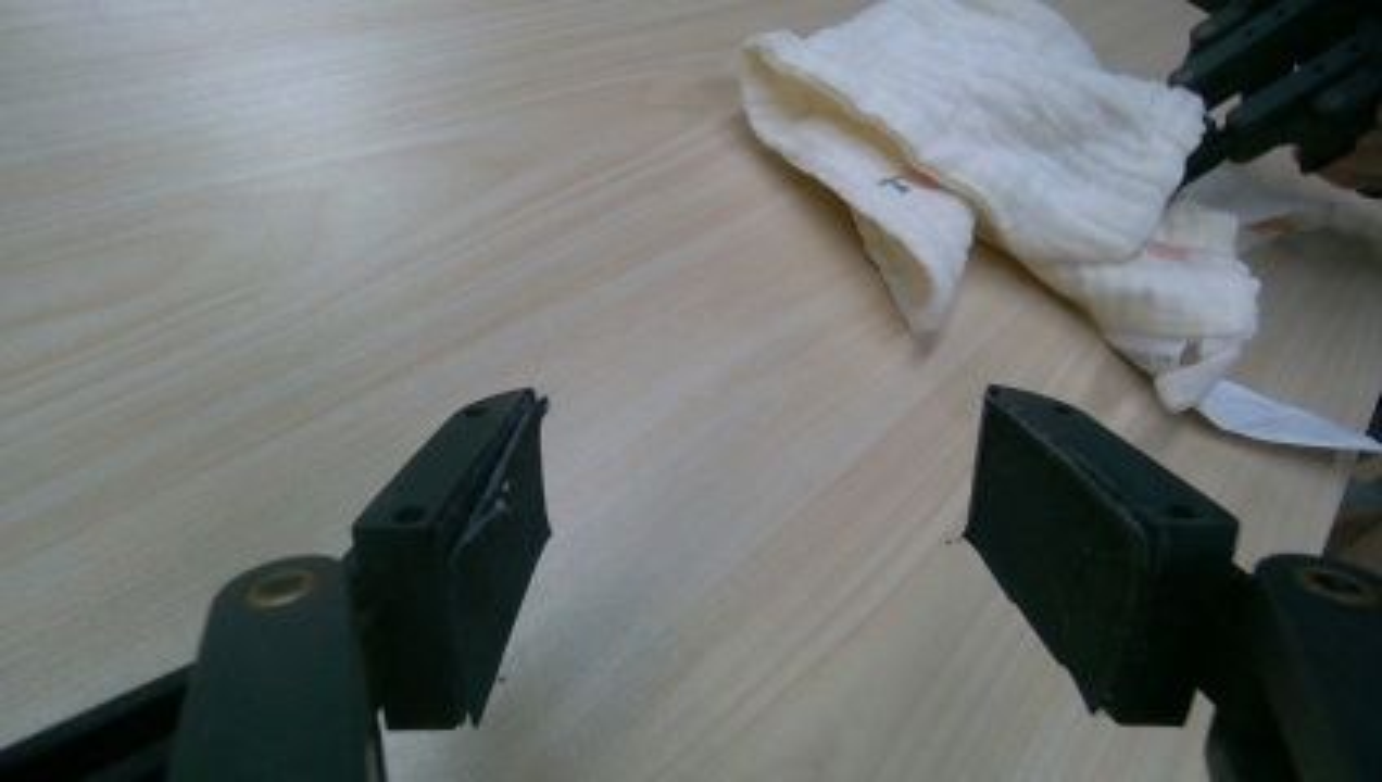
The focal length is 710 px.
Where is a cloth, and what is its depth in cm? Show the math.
Pixel: (946, 105)
Opposite edges: (745, 96), (1232, 243)
Size in pixels = √((1232 - 745)² + (243 - 96)²) = 509 px
Actual size ≈ 18.3 cm
Distance = focal length × actual size / size in pixels = 710 × 18.3 / 509 = 25.5 cm
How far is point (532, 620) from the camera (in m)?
0.142
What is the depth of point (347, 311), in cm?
17.2
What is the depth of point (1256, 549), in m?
0.200
